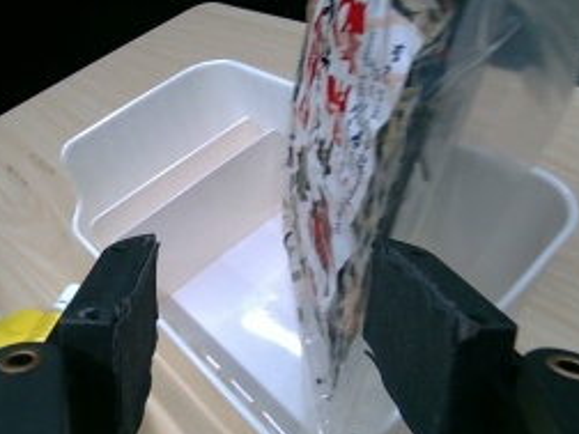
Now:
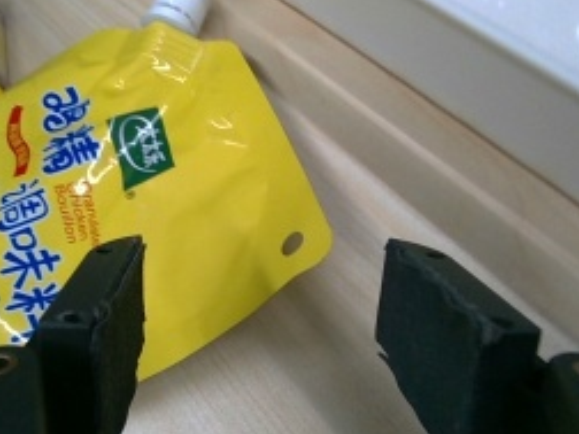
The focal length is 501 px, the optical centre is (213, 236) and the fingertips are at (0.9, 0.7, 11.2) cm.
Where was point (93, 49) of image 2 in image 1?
[17, 323]
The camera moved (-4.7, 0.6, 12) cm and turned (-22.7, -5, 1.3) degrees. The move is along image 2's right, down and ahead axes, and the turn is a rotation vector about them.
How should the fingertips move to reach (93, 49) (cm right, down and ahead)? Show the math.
In image 1: (17, 323)
Lens distortion: small
Corrected for the turn = (17, 323) rotated by (22.7, 5, -1.3) degrees = (65, 126)
Disparity in y = 126 - 49 = 77 px
Pixels from centre = 126 - 236 = -110 px
Depth = (focal length * move down - pixels from centre * move ahead) / disparity = (501 * 0.6 - (-110) * 12) / 77 = (300.6 - (-1320)) / 77 = 1620.6 / 77 = 21.0 cm
Right of the camera = (x - centre x) * depth / focal length = (93 - 213) * 21.0 / 501 = -5.0 cm
Down from the camera = (y - centre y) * depth / focal length = (49 - 236) * 21.0 / 501 = -7.8 cm
From the fingertips = (right, down, depth) - fingertips = (-5.0, -7.8, 21.0) - (0.9, 0.7, 11.2) = (-5.9, -8.5, 9.8) cm
Is that point where the fingertips would close? no
